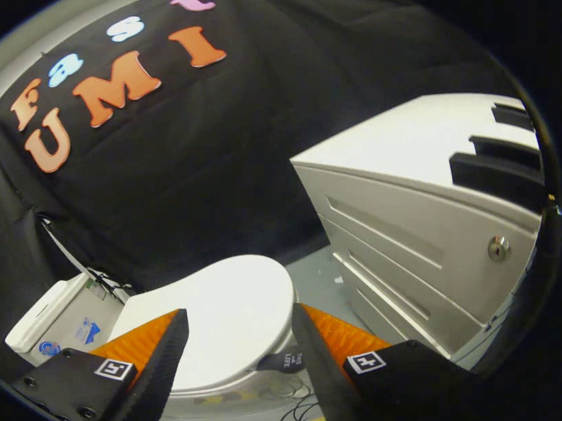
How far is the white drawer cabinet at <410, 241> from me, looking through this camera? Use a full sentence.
The image puts the white drawer cabinet at <410, 241> at a depth of 22.1 cm.
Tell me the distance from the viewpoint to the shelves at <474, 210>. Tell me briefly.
I can't see the shelves here.
